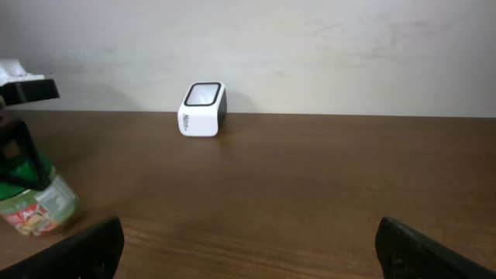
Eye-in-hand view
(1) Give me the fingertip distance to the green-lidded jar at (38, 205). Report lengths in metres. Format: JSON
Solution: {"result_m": 0.307}
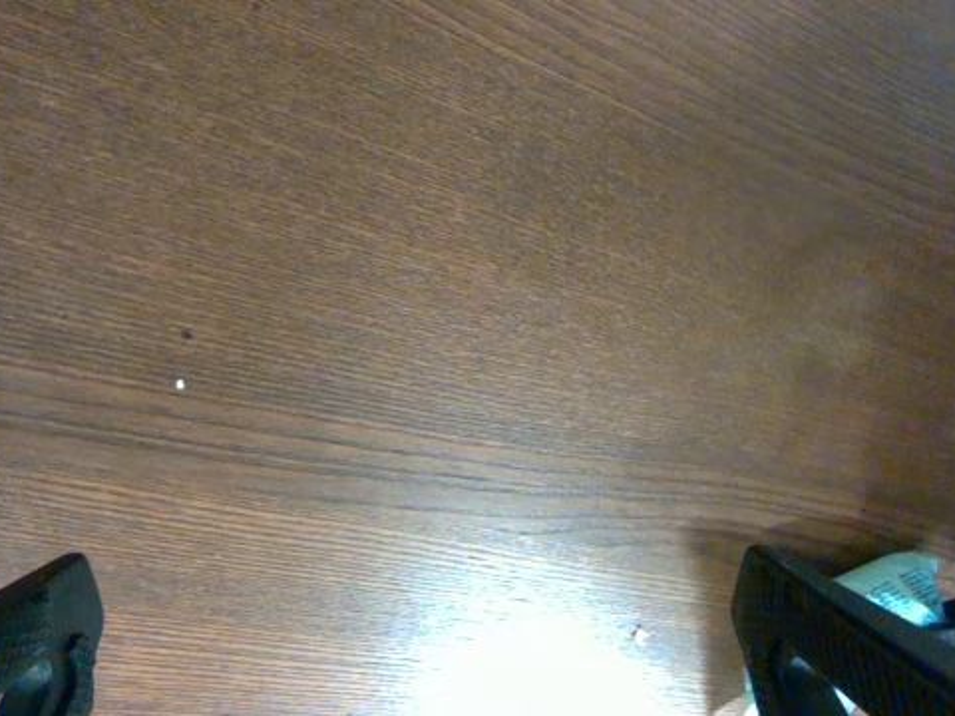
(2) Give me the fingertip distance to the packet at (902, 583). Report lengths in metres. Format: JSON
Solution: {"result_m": 0.318}
